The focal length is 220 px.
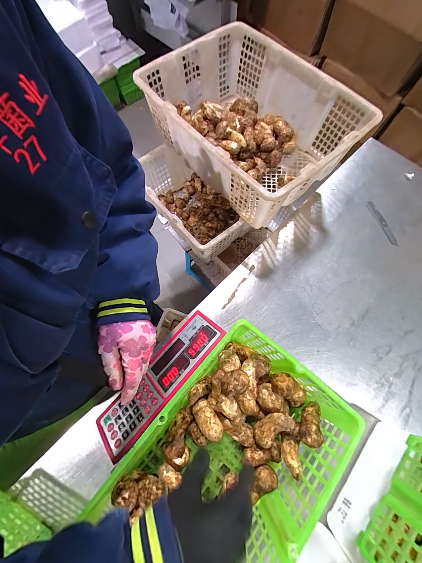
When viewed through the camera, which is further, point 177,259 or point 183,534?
point 177,259

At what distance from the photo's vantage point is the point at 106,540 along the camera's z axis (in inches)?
6.72

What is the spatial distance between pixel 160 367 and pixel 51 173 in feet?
1.27

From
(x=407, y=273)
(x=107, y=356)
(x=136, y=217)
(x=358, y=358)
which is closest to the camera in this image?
(x=107, y=356)

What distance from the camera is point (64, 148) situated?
162 mm

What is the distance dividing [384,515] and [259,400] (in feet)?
0.73

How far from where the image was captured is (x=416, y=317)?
535mm

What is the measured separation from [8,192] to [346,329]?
62.4 cm

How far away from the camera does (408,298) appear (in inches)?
21.67

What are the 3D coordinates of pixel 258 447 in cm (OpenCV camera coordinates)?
(7.2, 25.6, 33.2)

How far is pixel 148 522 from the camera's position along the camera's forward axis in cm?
19.3

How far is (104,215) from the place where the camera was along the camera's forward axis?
210 mm

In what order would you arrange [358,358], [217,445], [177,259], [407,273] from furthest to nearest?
[177,259], [407,273], [358,358], [217,445]

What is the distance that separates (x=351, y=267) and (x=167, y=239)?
940 millimetres

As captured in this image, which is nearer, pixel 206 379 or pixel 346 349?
pixel 206 379

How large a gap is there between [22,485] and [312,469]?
54.4 centimetres

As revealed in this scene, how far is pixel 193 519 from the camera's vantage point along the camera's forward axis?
0.20 meters

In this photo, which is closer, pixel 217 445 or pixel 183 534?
pixel 183 534

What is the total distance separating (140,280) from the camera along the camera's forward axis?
284mm

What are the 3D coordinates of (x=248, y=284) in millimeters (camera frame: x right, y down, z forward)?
(97, 7, 556)

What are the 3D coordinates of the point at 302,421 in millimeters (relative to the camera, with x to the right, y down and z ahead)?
(137, 209, 322)

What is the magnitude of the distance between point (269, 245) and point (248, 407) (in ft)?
1.36

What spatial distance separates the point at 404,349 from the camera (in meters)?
0.51
